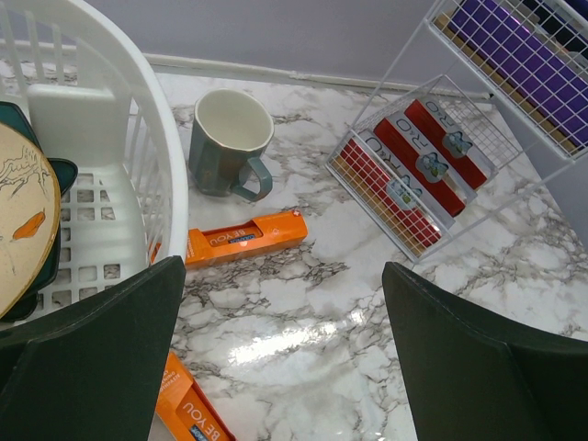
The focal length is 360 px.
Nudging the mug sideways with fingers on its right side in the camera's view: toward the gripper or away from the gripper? away from the gripper
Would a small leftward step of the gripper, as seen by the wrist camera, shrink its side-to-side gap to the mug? yes
